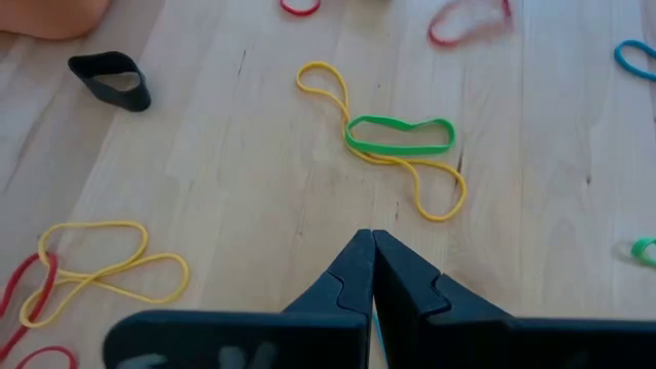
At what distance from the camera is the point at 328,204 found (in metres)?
0.210

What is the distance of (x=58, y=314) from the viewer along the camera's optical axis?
0.186m

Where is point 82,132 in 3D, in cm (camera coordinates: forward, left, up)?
(22.1, 16.7, 3.7)

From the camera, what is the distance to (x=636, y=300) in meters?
0.197

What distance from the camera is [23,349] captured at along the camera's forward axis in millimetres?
180

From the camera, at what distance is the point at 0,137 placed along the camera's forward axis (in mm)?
218

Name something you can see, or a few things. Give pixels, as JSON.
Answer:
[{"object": "green band", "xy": [399, 135]}, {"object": "black band", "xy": [111, 79]}, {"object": "long yellow band", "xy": [398, 161]}]

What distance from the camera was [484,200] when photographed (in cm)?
21.4

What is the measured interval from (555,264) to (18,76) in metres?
0.381

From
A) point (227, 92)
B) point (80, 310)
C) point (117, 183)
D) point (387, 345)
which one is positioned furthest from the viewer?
point (227, 92)

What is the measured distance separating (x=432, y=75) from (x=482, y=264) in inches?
5.42

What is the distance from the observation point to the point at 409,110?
233 mm

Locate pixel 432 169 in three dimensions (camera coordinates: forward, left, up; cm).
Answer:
(21.9, -6.7, 1.2)

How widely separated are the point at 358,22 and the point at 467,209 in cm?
16.4

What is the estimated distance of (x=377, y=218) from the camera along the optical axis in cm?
20.8

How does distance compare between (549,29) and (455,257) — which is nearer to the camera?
(455,257)

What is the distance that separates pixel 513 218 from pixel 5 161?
0.329 metres

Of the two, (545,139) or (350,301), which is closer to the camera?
(350,301)
